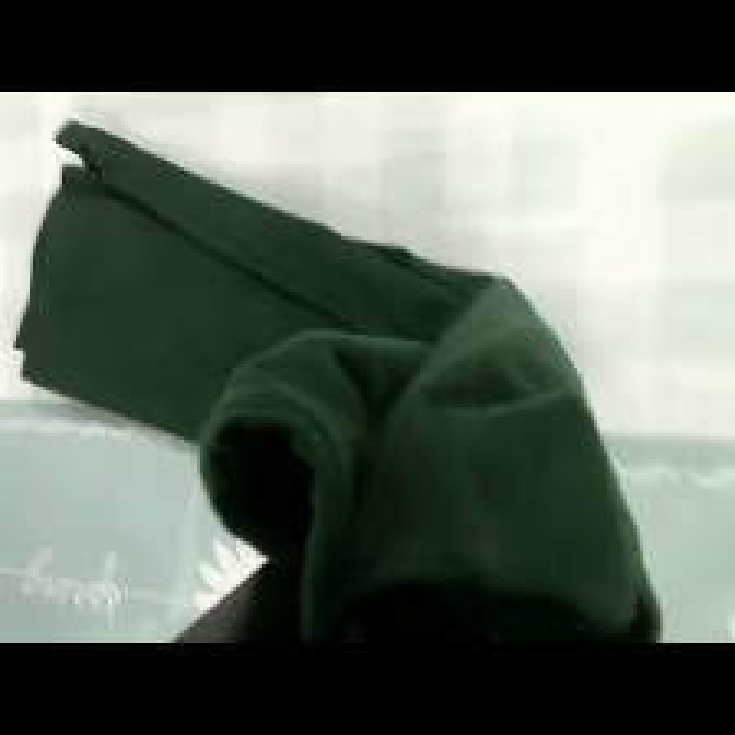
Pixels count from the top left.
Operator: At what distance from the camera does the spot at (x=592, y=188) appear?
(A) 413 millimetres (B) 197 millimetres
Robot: (A)
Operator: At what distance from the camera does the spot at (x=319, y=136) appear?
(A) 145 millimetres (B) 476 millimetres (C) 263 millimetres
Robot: (B)
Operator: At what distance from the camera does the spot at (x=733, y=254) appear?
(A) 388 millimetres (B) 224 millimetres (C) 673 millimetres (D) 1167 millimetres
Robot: (A)
